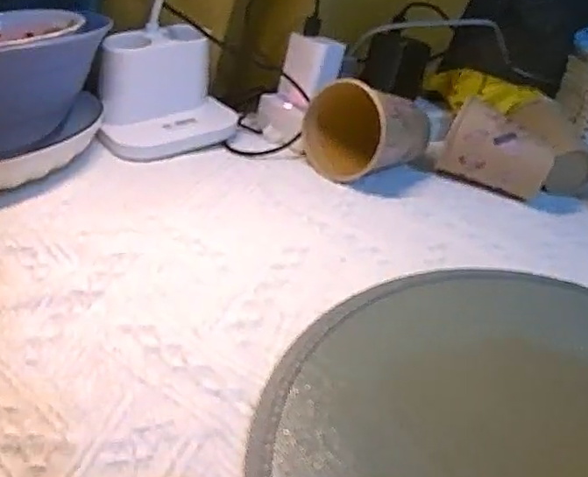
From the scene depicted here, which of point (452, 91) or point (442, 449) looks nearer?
point (442, 449)

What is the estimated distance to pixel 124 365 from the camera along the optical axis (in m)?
0.202

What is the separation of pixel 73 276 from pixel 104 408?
8.5 cm

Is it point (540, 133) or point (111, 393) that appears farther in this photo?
point (540, 133)

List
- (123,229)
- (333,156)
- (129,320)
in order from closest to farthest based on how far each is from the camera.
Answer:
(129,320) → (123,229) → (333,156)

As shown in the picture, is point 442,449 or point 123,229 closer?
point 442,449

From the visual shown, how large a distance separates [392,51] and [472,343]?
11.66 inches

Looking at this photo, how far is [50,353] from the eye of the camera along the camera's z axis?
201mm

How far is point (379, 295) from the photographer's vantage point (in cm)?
26.2

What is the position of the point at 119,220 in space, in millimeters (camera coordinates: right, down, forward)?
(-99, -14, 293)

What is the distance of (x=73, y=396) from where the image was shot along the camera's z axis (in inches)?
7.26

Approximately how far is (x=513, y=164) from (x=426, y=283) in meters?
0.166

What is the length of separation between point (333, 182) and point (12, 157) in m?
0.218

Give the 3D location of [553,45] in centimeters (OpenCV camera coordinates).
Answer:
(30.4, -26.2, 59.7)

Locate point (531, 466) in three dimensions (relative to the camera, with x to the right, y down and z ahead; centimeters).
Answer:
(8.9, 8.6, 17.6)

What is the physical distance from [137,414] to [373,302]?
5.00 inches

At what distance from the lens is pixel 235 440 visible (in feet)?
0.583

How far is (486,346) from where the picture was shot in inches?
9.31

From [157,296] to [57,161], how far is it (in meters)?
0.141

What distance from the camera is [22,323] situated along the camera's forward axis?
0.697 feet

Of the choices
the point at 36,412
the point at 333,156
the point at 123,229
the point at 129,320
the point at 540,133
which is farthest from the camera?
the point at 540,133

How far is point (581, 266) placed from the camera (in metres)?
0.329

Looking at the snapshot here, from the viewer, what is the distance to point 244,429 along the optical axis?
183 millimetres
